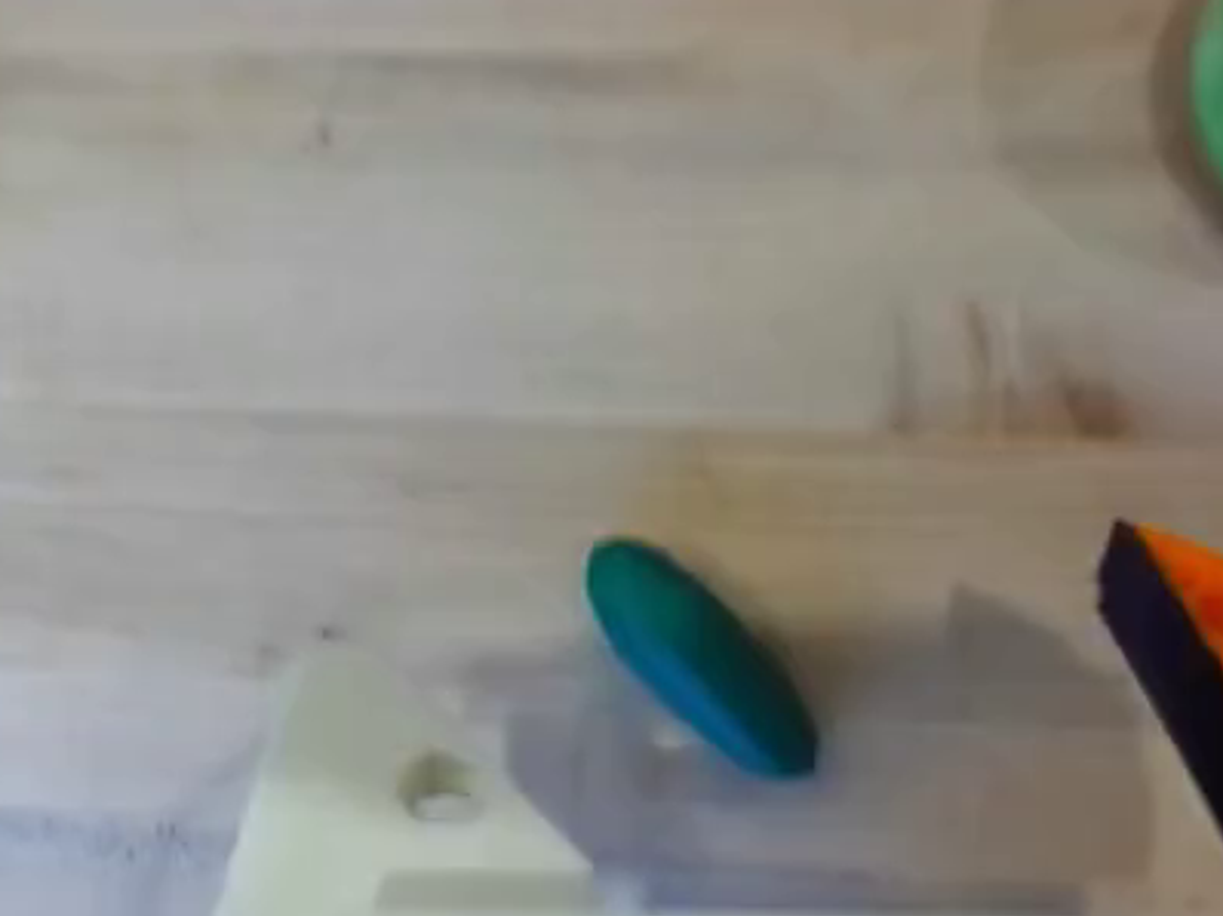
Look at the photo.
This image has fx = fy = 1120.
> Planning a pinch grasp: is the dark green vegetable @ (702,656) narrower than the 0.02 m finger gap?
Nope
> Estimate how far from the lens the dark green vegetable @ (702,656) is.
12.6 in
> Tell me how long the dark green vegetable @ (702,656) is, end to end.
3.6 in
